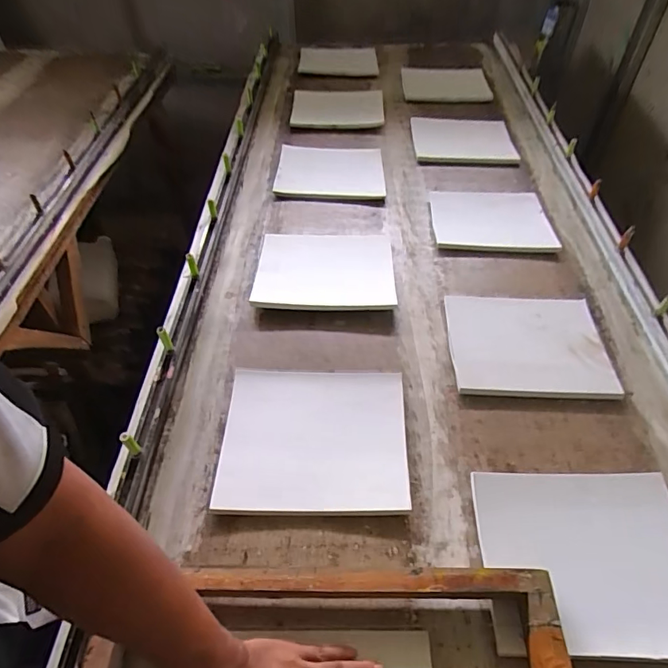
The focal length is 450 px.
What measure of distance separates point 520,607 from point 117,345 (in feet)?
3.99

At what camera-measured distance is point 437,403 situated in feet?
2.33

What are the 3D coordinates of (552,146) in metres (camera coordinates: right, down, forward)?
(0.556, -0.466, 1.181)

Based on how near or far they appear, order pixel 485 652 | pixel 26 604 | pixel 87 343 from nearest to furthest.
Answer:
pixel 485 652, pixel 26 604, pixel 87 343

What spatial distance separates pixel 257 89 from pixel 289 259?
68.3 centimetres

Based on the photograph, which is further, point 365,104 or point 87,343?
point 365,104

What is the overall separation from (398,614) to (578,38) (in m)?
1.90

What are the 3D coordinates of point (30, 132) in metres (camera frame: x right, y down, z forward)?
(-0.758, -0.494, 1.224)

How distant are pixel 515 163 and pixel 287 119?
0.59m

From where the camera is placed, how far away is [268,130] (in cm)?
120.8

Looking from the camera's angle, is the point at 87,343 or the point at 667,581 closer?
the point at 667,581

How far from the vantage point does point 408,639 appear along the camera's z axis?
479 millimetres

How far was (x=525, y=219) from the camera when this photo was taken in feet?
3.22

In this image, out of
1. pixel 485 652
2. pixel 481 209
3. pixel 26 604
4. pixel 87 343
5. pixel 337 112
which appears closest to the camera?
pixel 485 652

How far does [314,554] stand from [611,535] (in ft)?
1.26

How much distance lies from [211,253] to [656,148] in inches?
49.06

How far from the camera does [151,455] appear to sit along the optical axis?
0.63 meters

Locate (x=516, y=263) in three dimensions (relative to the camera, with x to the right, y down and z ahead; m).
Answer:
(0.368, -0.136, 0.915)

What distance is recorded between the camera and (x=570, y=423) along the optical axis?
0.68 meters

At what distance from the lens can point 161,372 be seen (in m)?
0.70

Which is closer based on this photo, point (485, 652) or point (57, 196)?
point (485, 652)

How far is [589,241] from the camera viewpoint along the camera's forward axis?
930 millimetres

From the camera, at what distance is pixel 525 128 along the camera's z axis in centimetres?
121.3
